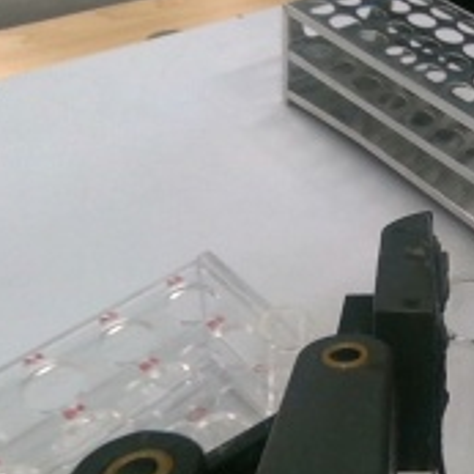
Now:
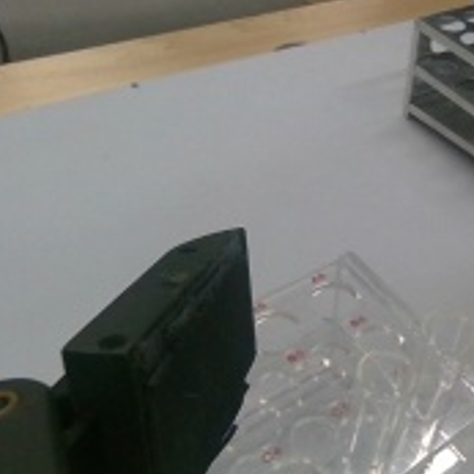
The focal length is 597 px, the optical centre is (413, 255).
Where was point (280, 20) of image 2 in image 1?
[152, 6]
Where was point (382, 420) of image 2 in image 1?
[241, 420]
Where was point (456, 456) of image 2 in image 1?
hidden
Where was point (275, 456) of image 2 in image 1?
hidden
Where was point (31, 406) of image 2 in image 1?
on the gripper
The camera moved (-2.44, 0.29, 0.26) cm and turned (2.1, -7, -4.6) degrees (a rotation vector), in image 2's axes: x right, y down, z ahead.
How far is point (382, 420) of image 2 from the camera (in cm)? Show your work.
In image 1: (241, 420)
Lens distortion: small
With the camera's turn undone = (241, 420) rotated by (-2.1, 7, 4.6) degrees = (303, 427)
Shift in x = 303 - 382 = -79 px
Pixels from centre = 303 - 413 = -110 px
Depth = (focal length · move right - pixels from centre · move ahead) / shift = (597 · (-2.44) - (-110) · 0.26) / (-79) = (-1456.68 - (-28.6)) / (-79) = -1428.08 / (-79) = 18.1 cm
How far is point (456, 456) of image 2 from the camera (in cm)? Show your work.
In image 1: hidden, so can't triangulate
Depth ≈ 24.6 cm
